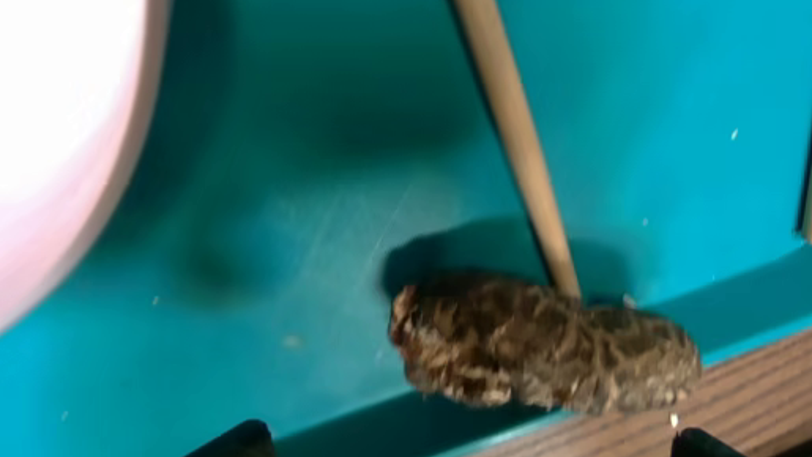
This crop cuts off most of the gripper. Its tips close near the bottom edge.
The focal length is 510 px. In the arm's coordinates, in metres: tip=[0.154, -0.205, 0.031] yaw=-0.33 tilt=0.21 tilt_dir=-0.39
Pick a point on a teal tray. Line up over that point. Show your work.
Teal tray: pixel (324, 186)
Going straight down, the gripper lands at: (453, 388)
Offset right in the picture ≈ -0.023 m
Offset up in the picture ≈ 0.040 m
Picture right, in the arm's axes = (cos(yaw), sin(yaw)) = (cos(-0.33), sin(-0.33)) = (0.946, -0.324)
Picture up, in the arm's axes = (-sin(yaw), cos(yaw)) = (0.324, 0.946)
Move = offset right * picture right + offset up * picture up = -0.023 * (0.946, -0.324) + 0.040 * (0.324, 0.946) = (-0.009, 0.045) m
Target = tip + move = (0.154, -0.205) + (-0.009, 0.045) = (0.145, -0.160) m
Distance to move = sqrt((-0.009)^2 + 0.045^2) = 0.046 m
Lined up already (within 0.02 m)? 0.046 >= 0.02, so no
